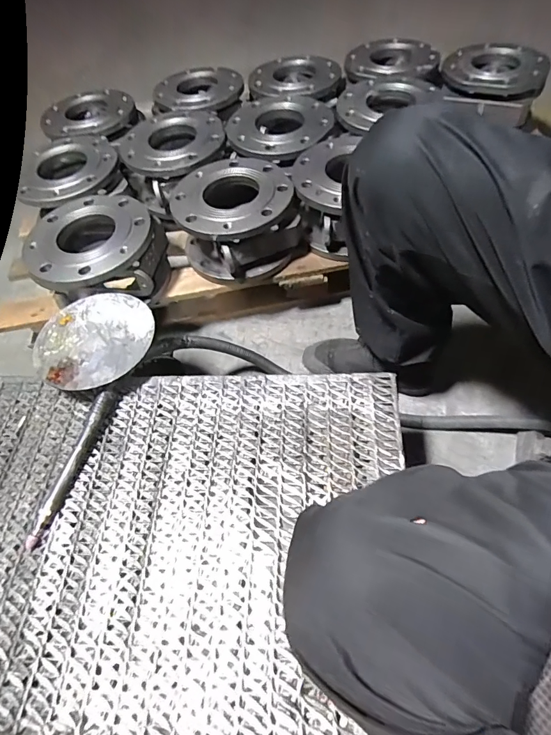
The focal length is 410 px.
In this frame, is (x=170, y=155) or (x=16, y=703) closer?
(x=16, y=703)

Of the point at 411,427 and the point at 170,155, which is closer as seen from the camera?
the point at 411,427

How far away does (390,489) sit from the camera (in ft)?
0.94

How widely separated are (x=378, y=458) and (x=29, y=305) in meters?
0.68

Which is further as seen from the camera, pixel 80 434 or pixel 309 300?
pixel 309 300

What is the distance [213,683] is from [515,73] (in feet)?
3.84

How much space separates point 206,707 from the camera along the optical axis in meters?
0.37

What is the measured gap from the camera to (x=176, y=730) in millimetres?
363

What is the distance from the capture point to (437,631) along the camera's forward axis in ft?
0.71

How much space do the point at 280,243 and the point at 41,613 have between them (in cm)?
61.6

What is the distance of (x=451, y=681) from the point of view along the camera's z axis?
0.711 feet

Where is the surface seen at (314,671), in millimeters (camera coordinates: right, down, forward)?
(24, 183, 246)

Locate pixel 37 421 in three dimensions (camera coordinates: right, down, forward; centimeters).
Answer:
(-32.3, 7.3, 55.4)

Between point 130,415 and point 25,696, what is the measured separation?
0.30 m

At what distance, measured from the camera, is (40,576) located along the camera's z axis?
0.45 meters

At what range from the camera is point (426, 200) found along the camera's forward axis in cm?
37.5

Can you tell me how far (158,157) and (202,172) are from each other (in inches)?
4.24

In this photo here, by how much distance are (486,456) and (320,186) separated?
538 millimetres

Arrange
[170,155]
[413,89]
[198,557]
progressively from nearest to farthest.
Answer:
[198,557] < [170,155] < [413,89]

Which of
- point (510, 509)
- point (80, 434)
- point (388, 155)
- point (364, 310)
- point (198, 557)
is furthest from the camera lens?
point (364, 310)

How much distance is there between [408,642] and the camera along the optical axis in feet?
0.71

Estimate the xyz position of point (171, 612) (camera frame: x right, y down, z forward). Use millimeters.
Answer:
(-107, 252, 420)

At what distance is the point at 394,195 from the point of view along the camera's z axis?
38.4 cm
